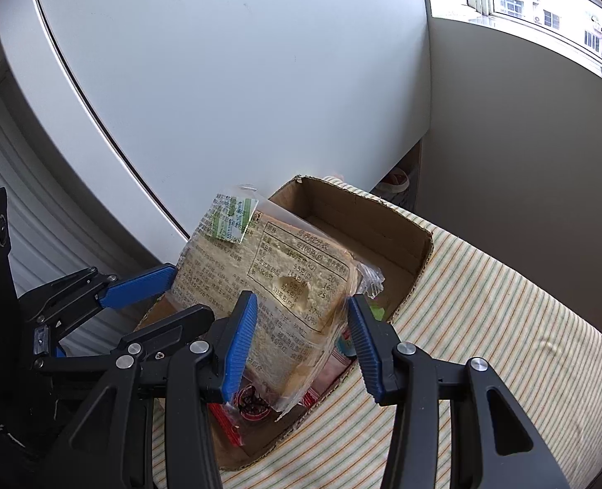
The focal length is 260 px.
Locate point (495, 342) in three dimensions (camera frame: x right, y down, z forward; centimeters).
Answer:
(17.9, 9.3, 17.2)

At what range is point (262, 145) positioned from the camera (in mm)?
268

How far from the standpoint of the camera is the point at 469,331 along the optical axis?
18.8cm

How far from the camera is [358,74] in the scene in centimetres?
30.8

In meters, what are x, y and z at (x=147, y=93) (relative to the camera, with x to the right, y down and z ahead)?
(-0.126, -0.122, 0.154)

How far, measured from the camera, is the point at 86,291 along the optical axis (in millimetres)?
112

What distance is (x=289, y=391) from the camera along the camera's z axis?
0.102 m

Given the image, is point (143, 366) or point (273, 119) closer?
point (143, 366)

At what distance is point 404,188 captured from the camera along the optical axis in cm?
62.5

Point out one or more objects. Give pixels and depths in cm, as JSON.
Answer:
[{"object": "striped cloth", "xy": [485, 345], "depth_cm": 17.4}]

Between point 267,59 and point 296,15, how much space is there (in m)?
0.069

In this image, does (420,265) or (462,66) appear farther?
(462,66)

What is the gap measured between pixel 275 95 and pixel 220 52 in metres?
0.083

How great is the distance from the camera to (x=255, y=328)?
0.116 metres

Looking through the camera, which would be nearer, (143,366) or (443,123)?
(143,366)

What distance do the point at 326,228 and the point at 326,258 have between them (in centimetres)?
18.3

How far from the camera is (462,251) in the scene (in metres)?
0.233

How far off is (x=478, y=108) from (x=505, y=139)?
3.75 inches
